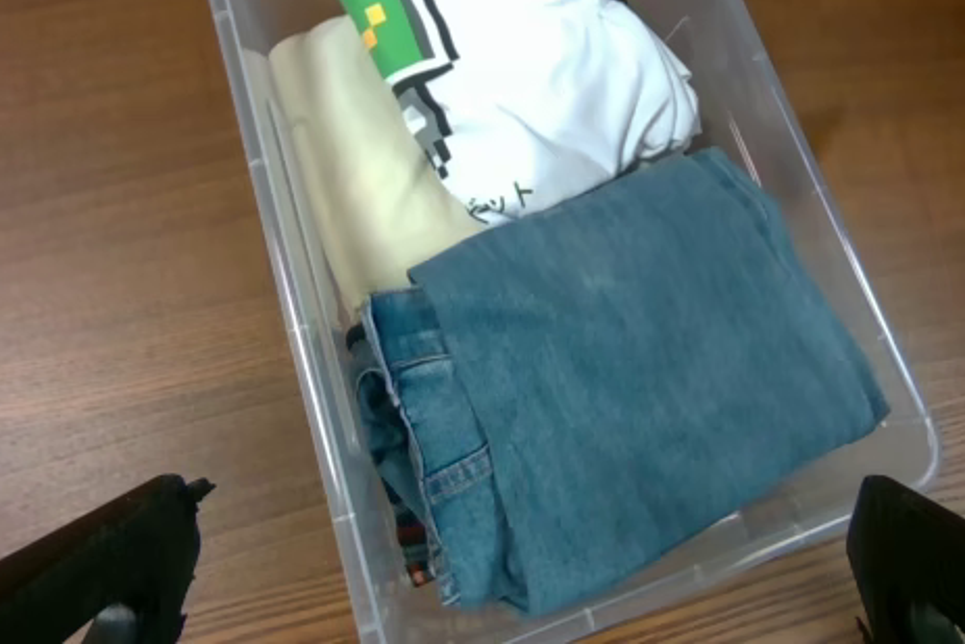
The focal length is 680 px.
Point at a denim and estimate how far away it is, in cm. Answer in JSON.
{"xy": [622, 361], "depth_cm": 32.3}
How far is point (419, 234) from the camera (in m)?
0.366
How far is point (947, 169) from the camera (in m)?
0.524
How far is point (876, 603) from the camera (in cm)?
8.7
